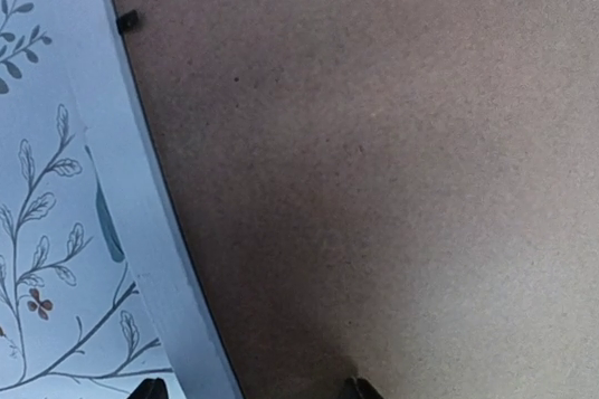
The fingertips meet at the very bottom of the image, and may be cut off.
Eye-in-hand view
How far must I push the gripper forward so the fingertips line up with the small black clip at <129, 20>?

About 3.6 centimeters.

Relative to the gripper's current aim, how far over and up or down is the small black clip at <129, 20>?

Left: 3.3 centimeters and up: 9.3 centimeters.

